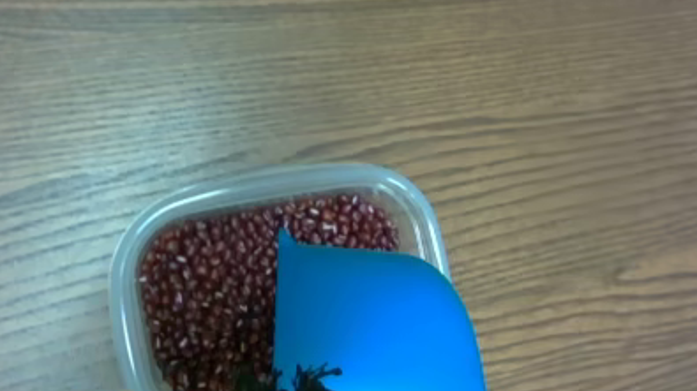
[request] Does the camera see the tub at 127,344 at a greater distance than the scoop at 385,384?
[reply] Yep
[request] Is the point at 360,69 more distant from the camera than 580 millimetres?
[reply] Nope
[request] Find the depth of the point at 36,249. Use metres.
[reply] Approximately 0.292 metres
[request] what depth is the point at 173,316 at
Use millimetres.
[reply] Approximately 272 millimetres
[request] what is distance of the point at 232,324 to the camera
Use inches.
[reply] Approximately 11.4 inches
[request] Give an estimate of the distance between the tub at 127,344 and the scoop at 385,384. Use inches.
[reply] Approximately 6.7 inches
